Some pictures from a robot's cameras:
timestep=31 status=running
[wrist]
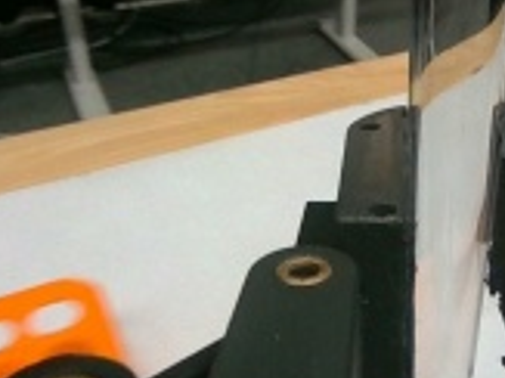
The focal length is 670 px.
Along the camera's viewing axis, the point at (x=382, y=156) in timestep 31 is 9cm out.
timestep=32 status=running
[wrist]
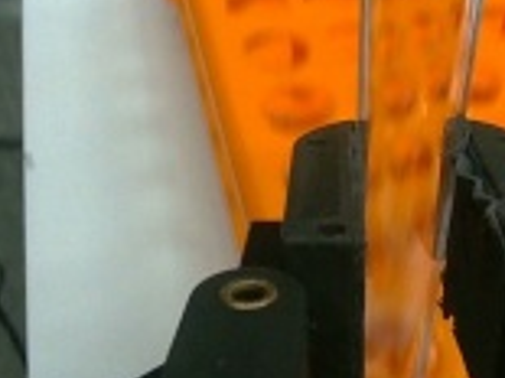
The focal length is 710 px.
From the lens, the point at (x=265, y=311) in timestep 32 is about 7cm away.
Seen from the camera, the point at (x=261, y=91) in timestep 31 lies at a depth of 55cm.
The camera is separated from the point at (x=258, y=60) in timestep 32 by 19cm.
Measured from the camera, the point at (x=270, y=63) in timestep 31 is 197cm away.
